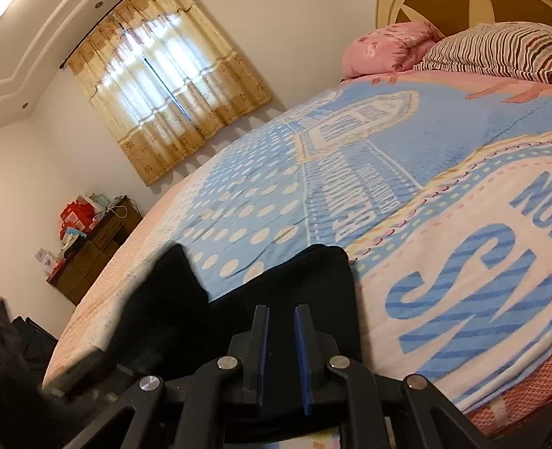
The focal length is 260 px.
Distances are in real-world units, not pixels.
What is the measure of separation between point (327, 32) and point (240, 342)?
252.3 cm

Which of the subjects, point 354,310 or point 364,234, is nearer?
point 354,310

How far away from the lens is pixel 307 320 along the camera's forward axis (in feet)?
0.327

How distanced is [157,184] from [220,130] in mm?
891

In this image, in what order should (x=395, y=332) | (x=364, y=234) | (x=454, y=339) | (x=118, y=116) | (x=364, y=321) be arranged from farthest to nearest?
1. (x=118, y=116)
2. (x=364, y=234)
3. (x=364, y=321)
4. (x=395, y=332)
5. (x=454, y=339)

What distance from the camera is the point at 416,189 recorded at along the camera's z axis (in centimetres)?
21.4

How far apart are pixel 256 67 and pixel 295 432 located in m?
2.415

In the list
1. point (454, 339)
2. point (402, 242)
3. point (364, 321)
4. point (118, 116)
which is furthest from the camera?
point (118, 116)

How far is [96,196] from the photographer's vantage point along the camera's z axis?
7.779 ft

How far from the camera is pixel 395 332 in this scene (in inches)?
5.16

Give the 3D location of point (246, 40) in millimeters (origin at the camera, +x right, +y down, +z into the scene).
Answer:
(-266, -1659, 1840)

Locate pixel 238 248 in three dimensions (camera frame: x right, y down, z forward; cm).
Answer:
(-5.2, 3.4, 35.0)

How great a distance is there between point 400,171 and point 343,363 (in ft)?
0.812

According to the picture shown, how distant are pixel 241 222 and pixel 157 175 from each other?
232.4cm

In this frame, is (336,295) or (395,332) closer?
(395,332)

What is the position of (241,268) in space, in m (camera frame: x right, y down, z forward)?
(-0.042, 0.053, 0.303)

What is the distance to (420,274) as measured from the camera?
5.81 inches

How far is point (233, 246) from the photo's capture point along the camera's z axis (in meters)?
0.363

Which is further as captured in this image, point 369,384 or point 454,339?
point 454,339

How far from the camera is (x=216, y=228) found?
0.462 m

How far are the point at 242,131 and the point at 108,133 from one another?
1467mm

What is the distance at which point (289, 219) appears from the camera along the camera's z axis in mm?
330

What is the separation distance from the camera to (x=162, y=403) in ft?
0.180
